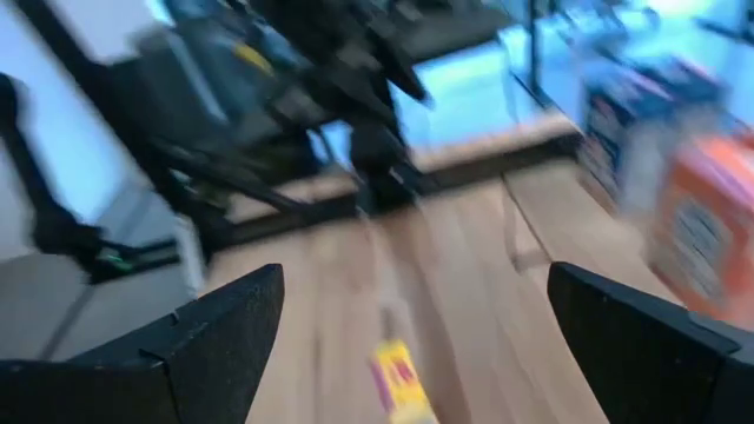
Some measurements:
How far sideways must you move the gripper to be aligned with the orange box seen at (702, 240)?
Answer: right: 212 mm
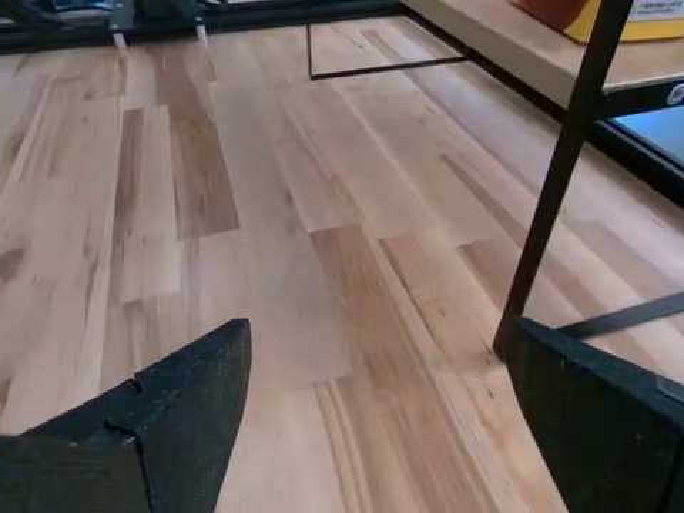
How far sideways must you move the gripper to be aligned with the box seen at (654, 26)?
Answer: right: 112 mm
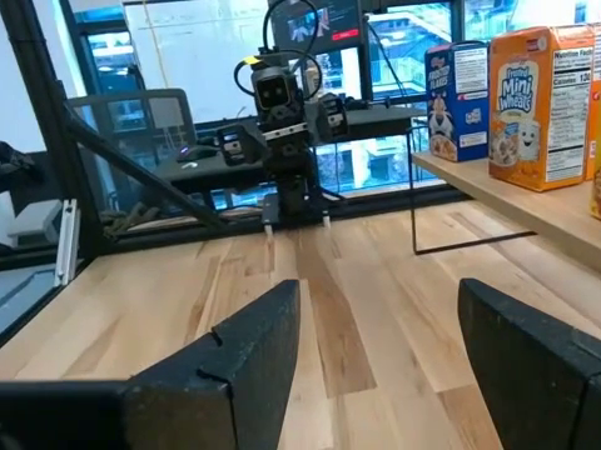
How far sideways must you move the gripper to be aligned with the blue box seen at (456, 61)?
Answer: right: 104 mm
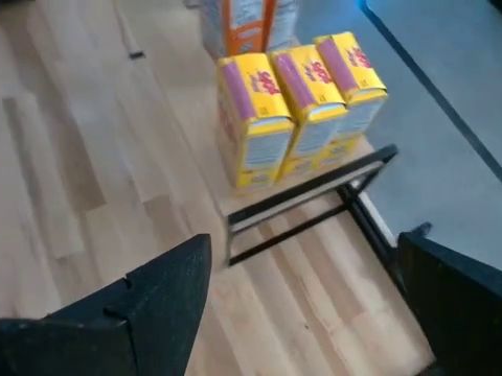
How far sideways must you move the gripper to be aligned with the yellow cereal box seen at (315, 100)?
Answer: right: 19 mm
